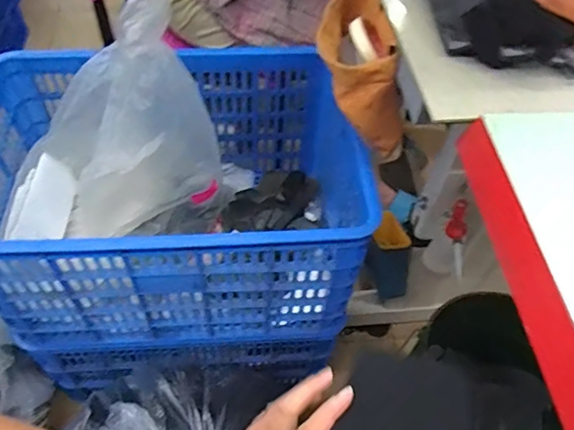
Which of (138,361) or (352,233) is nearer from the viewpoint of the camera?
(352,233)

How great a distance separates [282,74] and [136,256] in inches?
17.60

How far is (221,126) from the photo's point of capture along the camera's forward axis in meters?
0.99

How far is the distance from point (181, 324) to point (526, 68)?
59.9cm

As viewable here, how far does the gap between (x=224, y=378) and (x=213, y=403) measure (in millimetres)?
54

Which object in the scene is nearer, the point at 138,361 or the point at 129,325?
the point at 129,325

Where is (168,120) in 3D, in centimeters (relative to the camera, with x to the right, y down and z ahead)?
(-17.6, -13.6, 74.6)

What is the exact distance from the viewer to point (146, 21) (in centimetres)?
70.9

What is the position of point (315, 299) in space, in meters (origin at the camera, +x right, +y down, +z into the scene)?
(0.045, 0.136, 0.777)

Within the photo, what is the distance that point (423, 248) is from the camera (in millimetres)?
900

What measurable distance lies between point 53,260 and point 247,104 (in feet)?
1.59

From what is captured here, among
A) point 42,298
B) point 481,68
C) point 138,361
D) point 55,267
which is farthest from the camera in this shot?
point 138,361

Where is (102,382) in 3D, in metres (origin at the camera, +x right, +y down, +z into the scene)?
(-0.376, 0.341, 0.959)

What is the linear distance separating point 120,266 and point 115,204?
0.20 metres

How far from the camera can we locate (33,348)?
2.662 ft

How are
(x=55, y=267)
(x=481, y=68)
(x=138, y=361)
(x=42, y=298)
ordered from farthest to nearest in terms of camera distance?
(x=138, y=361)
(x=42, y=298)
(x=55, y=267)
(x=481, y=68)

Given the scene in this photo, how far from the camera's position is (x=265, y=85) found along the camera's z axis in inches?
36.40

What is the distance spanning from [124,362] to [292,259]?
43.6cm

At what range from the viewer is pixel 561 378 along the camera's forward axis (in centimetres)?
37.5

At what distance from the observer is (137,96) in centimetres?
73.6

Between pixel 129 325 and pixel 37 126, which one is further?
pixel 37 126

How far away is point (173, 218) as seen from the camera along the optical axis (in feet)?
2.90

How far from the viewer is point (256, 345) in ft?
2.92
